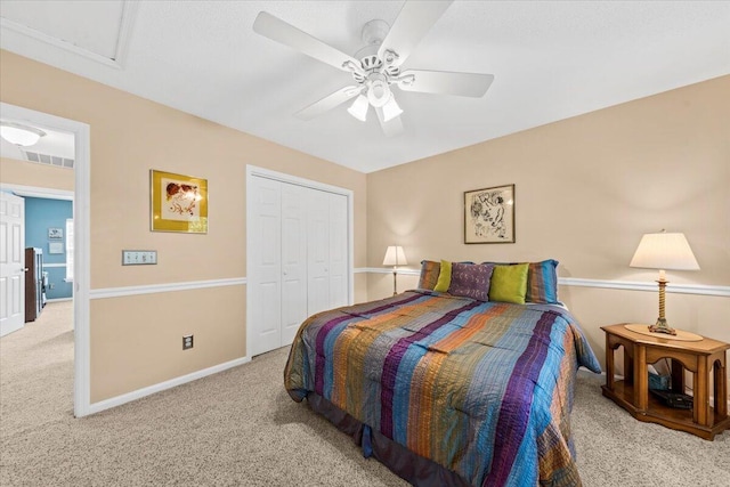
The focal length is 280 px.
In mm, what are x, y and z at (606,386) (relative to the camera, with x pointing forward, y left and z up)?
(2223, -1882, -1112)

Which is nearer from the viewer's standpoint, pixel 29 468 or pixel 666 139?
pixel 29 468

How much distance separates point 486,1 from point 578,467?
2482mm

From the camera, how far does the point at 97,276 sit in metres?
2.13

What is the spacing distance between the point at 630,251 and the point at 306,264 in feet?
11.1

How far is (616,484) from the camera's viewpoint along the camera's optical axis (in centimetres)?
140

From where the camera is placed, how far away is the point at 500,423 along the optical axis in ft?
3.53

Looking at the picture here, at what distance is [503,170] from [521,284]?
1347 mm

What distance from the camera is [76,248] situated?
6.75 feet

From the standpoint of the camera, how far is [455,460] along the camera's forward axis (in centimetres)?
122

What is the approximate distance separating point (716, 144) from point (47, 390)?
564 centimetres

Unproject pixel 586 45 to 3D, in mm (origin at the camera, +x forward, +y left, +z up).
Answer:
(1753, -1365, 1221)

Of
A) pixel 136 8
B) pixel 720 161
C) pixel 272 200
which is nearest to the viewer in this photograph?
pixel 136 8

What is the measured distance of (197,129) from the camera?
2699 millimetres

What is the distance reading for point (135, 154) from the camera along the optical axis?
2322 mm

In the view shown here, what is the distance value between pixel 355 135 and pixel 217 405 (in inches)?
111

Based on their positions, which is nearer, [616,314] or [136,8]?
[136,8]

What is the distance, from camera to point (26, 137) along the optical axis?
2613 millimetres

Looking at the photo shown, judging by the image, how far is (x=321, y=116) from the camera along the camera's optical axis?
275 cm

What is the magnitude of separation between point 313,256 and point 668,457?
3.51 m

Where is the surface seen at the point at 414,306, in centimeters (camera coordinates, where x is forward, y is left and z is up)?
(243, -42, -53)

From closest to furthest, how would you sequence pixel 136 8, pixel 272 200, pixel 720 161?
1. pixel 136 8
2. pixel 720 161
3. pixel 272 200

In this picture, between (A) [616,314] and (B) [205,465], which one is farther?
(A) [616,314]
